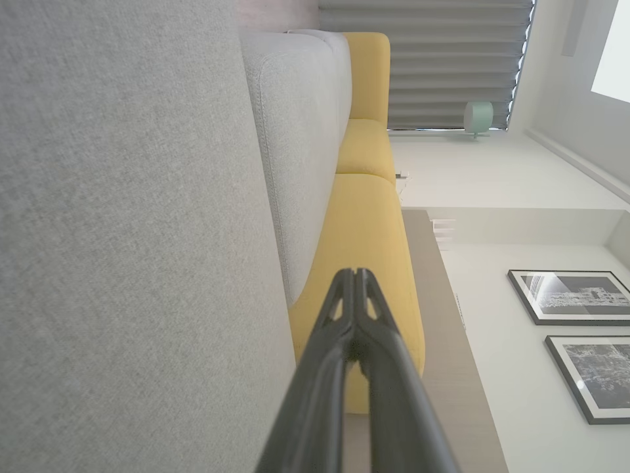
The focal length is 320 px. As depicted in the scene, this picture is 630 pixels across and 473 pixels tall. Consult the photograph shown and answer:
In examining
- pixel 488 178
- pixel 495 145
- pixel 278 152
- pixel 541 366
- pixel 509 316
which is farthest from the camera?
pixel 495 145

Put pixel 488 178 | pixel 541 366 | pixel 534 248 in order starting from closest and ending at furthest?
pixel 541 366 < pixel 534 248 < pixel 488 178

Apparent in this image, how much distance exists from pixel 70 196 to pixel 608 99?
3348 millimetres

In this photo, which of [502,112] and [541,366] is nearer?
[541,366]

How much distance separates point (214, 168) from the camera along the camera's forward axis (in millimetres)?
265

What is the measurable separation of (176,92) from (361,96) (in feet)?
8.834

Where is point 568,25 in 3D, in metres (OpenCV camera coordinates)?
(2.411, -2.035, 2.777)

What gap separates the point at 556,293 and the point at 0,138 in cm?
204.3

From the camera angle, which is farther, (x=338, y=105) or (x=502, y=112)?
(x=502, y=112)

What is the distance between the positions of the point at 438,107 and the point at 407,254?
295.4 centimetres

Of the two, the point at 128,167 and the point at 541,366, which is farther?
the point at 541,366

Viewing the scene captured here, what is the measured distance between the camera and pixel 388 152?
203.5 cm

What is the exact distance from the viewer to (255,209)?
1.193 ft

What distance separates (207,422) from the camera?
0.816 ft

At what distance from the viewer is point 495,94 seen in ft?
10.862

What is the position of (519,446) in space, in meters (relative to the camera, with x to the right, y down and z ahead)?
(0.707, 0.732, 0.986)

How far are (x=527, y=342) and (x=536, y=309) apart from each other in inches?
8.93

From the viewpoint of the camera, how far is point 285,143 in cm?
60.3

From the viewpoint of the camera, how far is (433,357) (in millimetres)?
1046

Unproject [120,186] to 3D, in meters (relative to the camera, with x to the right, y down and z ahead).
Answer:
(-0.097, -0.025, 0.172)

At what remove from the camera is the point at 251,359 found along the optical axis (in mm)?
334

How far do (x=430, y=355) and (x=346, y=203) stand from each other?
27.14 inches

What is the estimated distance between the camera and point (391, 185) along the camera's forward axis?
1.606m
